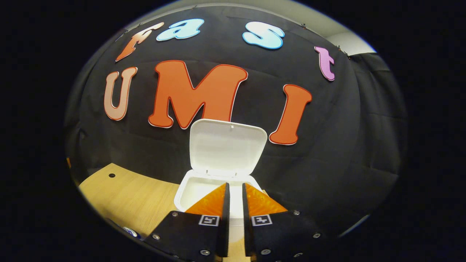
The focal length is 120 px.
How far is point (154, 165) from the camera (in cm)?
47.9
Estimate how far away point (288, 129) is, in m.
0.48
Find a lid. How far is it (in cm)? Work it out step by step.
Pixel: (227, 143)
Edges: (189, 144), (261, 153)
Span in pixels = sqrt((261 - 189)**2 + (153 - 144)**2) = 73 px
True span ~ 20.9 cm
Depth = focal length * true span / span in pixels = 120 * 20.9 / 73 = 34.4 cm
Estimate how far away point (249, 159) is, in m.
0.35
